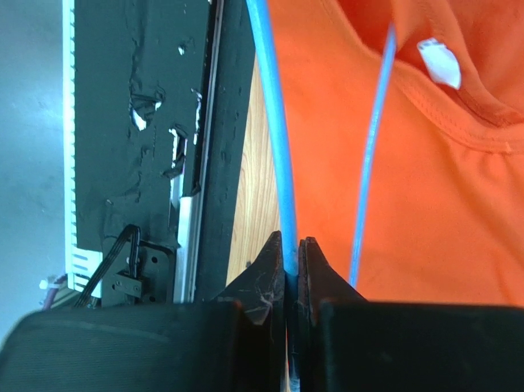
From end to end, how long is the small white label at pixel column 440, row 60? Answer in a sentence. That's around 3 cm.
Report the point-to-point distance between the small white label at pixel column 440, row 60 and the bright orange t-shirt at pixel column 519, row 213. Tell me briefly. Roughly 9 cm.
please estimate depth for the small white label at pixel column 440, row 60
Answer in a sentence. Its depth is about 19 cm.
